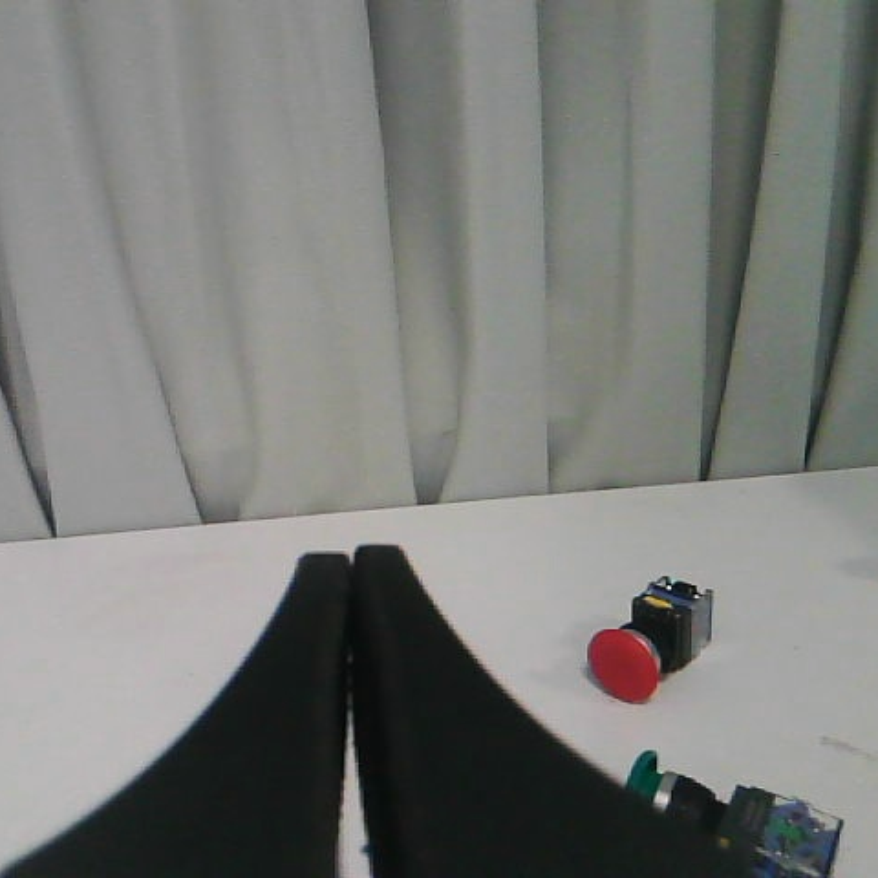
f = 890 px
depth from camera for the red button
I need it in centimeters. Round it. Return JSON.
Answer:
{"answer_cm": 46}
will need to grip the red button, how wide is it
I need it in centimeters. Round it. Return JSON.
Answer:
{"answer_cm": 4}
